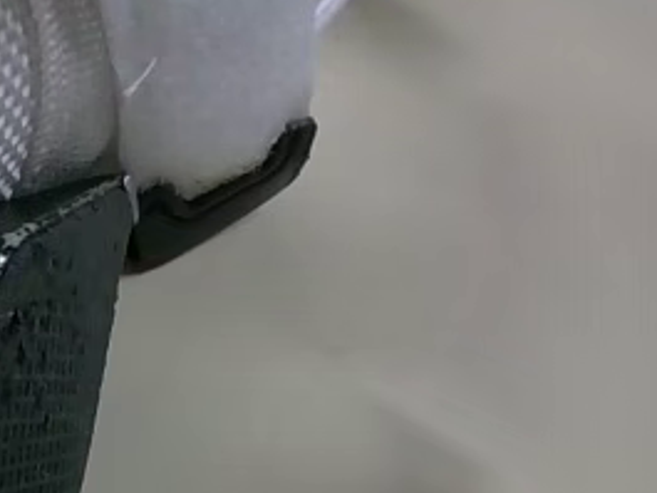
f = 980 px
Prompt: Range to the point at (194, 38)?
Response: About 0.091 meters.

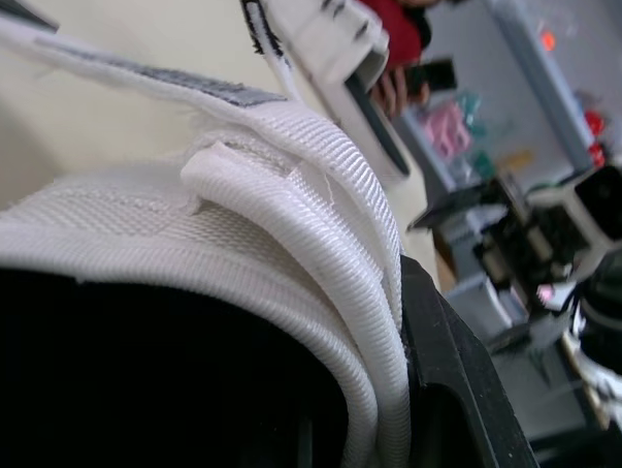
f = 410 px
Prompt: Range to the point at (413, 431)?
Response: About 0.060 meters.

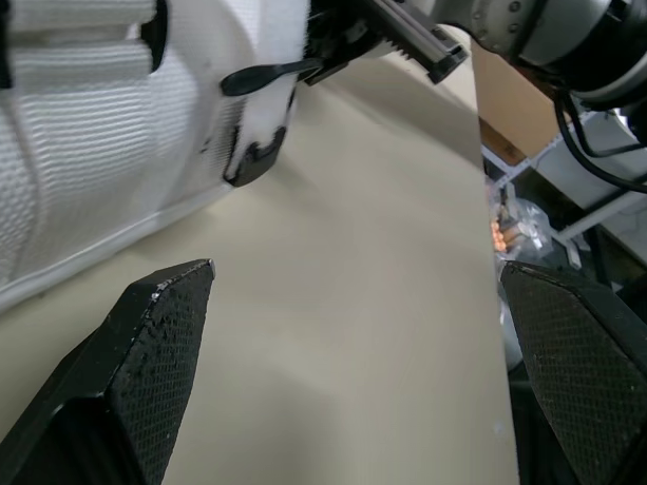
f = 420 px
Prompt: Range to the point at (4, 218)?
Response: About 0.072 meters.

